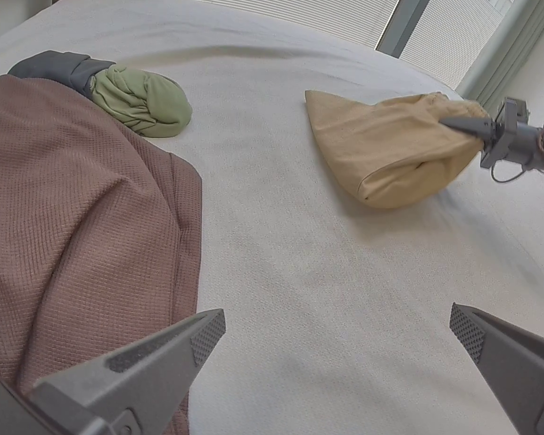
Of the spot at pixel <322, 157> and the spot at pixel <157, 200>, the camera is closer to the spot at pixel <157, 200>.
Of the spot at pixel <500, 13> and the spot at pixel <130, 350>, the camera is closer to the spot at pixel <130, 350>.
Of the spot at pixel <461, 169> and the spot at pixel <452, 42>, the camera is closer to the spot at pixel <461, 169>.
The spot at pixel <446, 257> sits 10 inches from the camera.
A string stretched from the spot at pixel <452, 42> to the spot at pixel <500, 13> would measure 18 inches.
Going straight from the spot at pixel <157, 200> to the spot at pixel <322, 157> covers 8 inches.
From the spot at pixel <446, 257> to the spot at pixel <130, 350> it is 12 inches.
